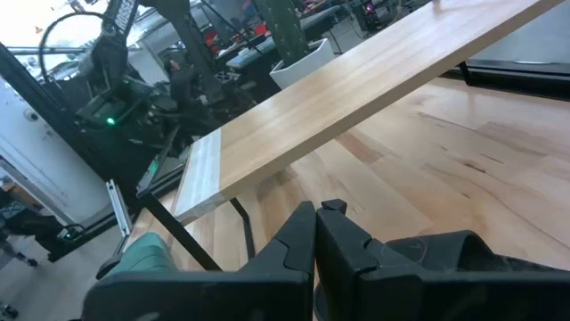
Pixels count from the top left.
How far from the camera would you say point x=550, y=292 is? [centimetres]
3.6 centimetres
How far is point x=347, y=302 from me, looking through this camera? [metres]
0.066 metres
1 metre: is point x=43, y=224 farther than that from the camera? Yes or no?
no
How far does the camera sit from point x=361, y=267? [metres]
0.060 metres
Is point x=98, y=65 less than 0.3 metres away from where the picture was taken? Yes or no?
no
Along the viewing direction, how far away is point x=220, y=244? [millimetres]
439 millimetres
